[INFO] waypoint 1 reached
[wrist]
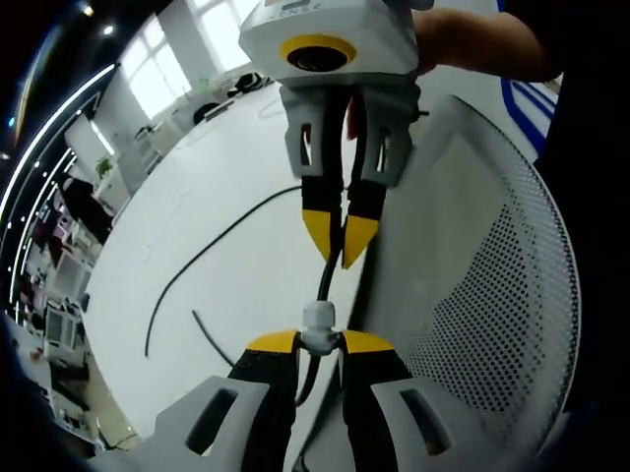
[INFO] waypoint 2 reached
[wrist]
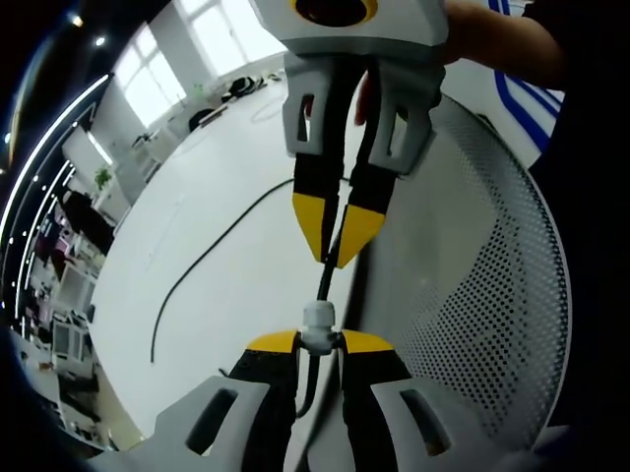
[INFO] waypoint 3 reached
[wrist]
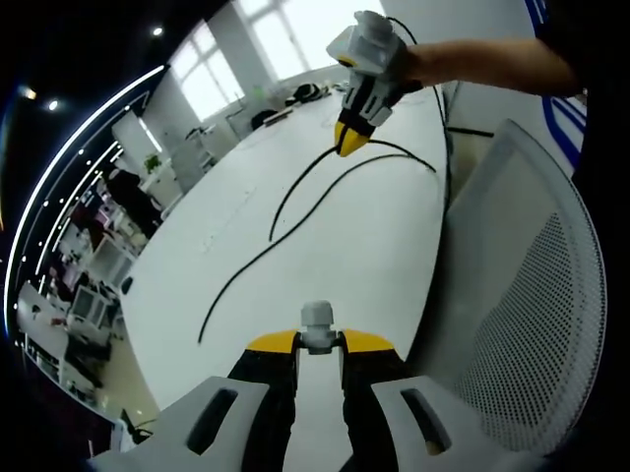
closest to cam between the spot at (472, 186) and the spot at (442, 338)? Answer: The spot at (442, 338).
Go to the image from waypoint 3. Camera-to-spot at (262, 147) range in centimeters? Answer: 95.1 cm.
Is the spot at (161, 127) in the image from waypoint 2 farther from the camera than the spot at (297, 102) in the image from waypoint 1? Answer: Yes.
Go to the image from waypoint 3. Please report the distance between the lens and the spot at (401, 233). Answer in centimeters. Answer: 37.5 cm.
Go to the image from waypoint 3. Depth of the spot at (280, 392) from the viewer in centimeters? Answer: 5.6 cm.
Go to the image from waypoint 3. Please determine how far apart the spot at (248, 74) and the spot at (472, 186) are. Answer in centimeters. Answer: 314.6 cm.
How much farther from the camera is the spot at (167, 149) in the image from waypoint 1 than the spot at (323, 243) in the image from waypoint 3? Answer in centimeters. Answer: 192.3 cm.
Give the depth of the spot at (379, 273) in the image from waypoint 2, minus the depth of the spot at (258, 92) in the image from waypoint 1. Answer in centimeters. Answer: -78.9 cm.
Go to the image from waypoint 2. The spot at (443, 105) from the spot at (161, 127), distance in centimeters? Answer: 415.9 cm.
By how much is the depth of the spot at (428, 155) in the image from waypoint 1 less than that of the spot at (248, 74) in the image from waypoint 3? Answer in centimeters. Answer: 192.5 cm.
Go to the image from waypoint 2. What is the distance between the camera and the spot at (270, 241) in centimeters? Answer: 38.4 cm.
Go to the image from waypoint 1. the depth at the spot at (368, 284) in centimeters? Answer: 29.4 cm.
